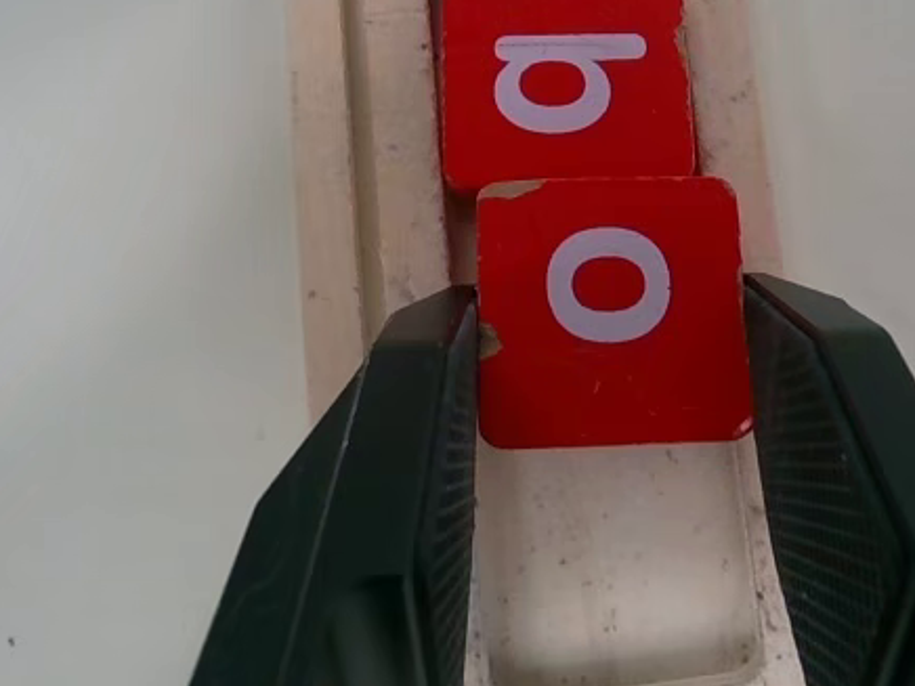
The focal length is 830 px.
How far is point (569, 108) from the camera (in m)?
0.10
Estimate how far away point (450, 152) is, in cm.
10.4
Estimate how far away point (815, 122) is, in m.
0.12
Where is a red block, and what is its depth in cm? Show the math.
Pixel: (611, 317)
Opposite edges: (606, 181), (617, 443)
Size in pixels = sqrt((617 - 606)^2 + (443 - 181)^2) = 262 px
True size ≈ 3.1 cm
Depth = focal length * true size / size in pixels = 830 * 3.1 / 262 = 9.8 cm
